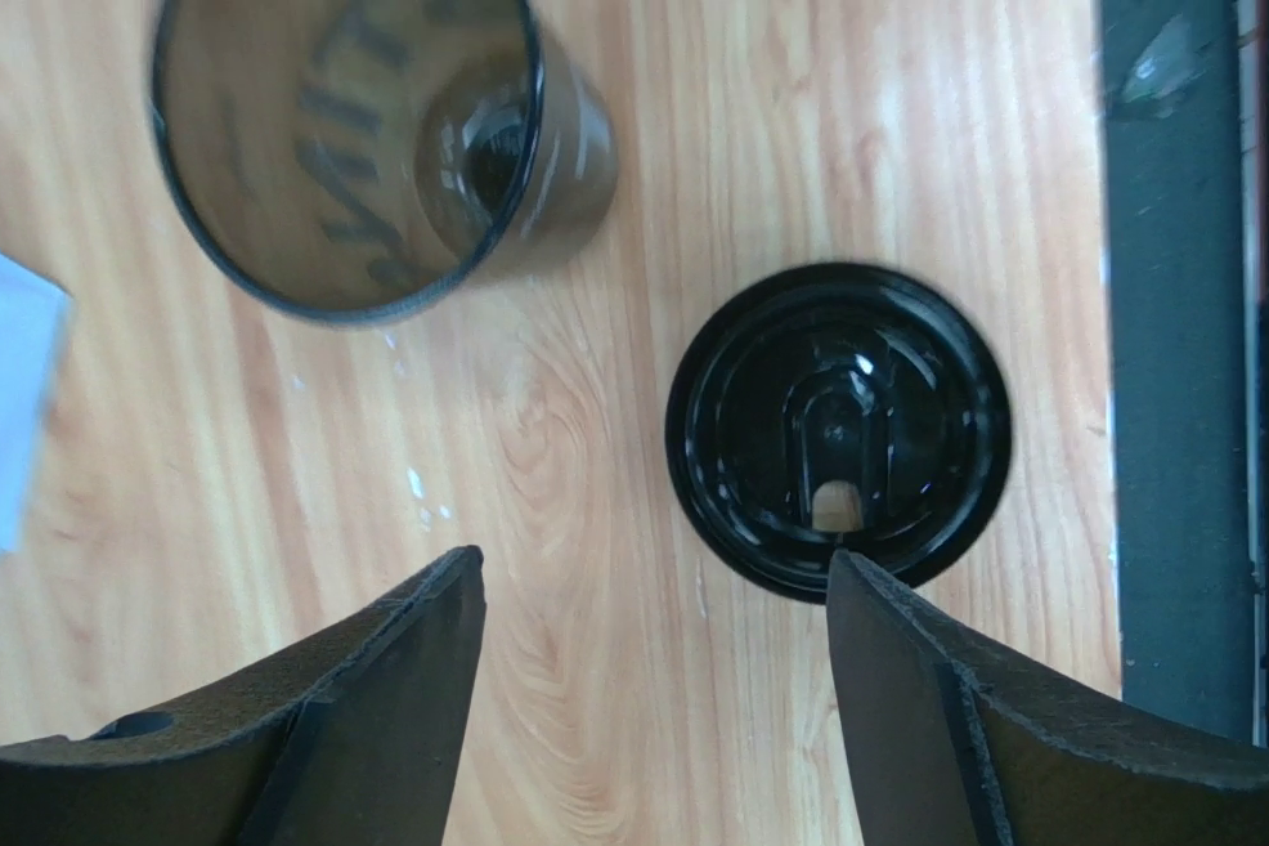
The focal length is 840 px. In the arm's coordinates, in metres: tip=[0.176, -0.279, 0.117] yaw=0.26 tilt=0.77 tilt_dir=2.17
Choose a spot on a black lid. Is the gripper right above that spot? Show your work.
Black lid: at (837, 425)
Where the gripper would land: (758, 489)
Offset right in the image ≈ 0.022 m
Offset up in the image ≈ 0.019 m
Image right, in the arm's axes = (cos(yaw), sin(yaw)) = (cos(0.26), sin(0.26)) = (0.966, 0.257)
Image up, in the arm's axes = (-sin(yaw), cos(yaw)) = (-0.257, 0.966)
Move = offset right × image right + offset up × image up = 0.022 × (0.966, 0.257) + 0.019 × (-0.257, 0.966) = (0.016, 0.024) m
New position = tip + move = (0.176, -0.279) + (0.016, 0.024) = (0.192, -0.255) m
Distance to move = √(0.016² + 0.024²) = 0.029 m
Lined up (within 0.02 m)? 0.029 ≥ 0.02, so no
